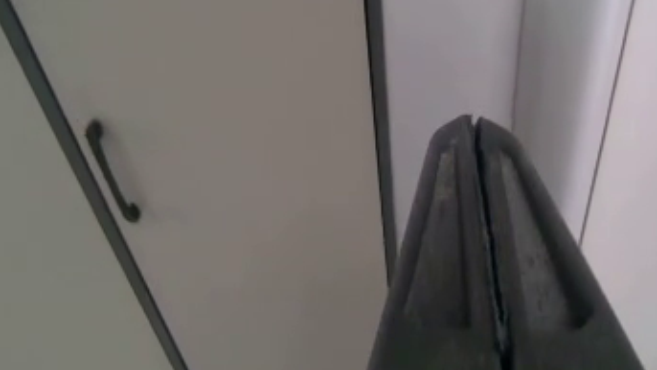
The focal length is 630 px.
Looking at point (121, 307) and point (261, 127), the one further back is point (121, 307).
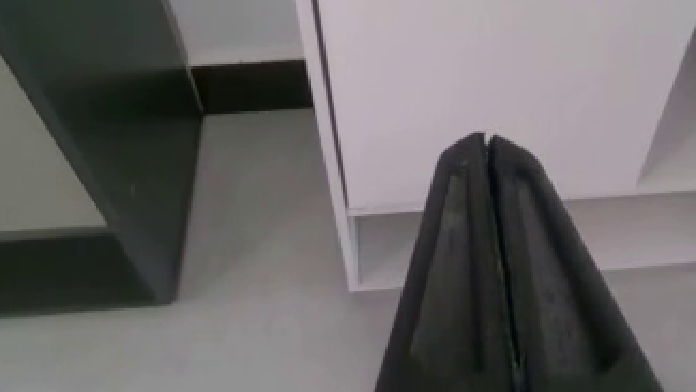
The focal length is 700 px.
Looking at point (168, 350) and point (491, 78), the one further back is point (168, 350).
